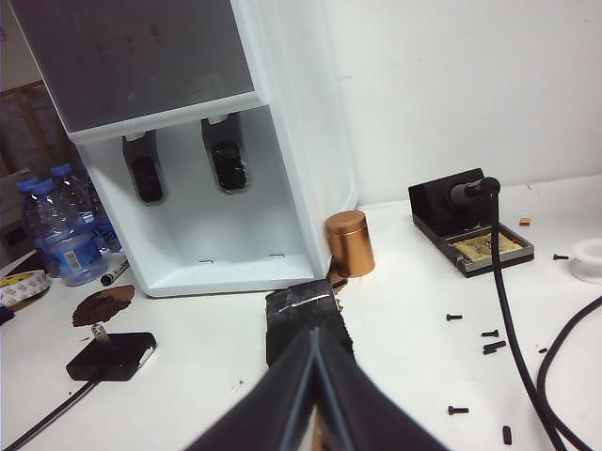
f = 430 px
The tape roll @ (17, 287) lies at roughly 616 millimeters from the camera.
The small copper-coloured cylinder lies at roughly 454 millimeters from the camera.
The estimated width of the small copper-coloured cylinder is 43 millimeters.
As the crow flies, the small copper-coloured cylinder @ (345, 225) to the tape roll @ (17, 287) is 493 millimeters.
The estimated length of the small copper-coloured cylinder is 73 millimeters.
